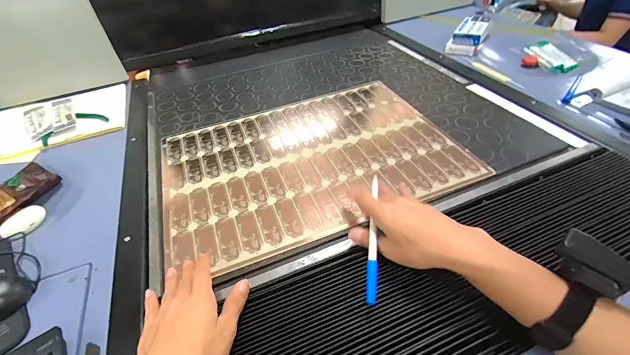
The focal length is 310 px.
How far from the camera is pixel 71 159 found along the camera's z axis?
24.29 inches

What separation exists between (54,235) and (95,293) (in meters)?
0.148

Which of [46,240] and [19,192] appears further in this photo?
[19,192]

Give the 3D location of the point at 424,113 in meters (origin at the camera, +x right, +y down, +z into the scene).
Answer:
(0.218, -0.127, 0.628)

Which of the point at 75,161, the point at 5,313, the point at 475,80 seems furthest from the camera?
the point at 475,80

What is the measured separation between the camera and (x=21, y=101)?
81.4 centimetres

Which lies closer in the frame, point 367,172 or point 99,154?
point 367,172

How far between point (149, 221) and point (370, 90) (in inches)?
20.19

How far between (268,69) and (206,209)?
1.637 ft

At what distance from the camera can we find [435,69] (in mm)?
771

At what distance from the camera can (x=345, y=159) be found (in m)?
0.541

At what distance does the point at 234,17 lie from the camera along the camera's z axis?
4.887 ft

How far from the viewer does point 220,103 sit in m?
0.726

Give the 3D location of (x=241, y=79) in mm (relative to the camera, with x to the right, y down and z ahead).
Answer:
(-191, -253, 814)

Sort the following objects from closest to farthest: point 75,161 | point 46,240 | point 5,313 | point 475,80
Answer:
point 5,313
point 46,240
point 75,161
point 475,80

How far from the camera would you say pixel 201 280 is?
34.3 centimetres

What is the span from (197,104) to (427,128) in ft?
1.686

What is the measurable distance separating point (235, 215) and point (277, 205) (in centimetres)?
6.3

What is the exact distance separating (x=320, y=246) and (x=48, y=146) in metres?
0.608

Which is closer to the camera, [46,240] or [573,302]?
[573,302]

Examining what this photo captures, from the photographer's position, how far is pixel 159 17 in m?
1.520

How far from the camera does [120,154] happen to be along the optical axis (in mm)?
620

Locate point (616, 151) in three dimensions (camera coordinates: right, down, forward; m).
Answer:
(0.481, -0.041, 0.502)
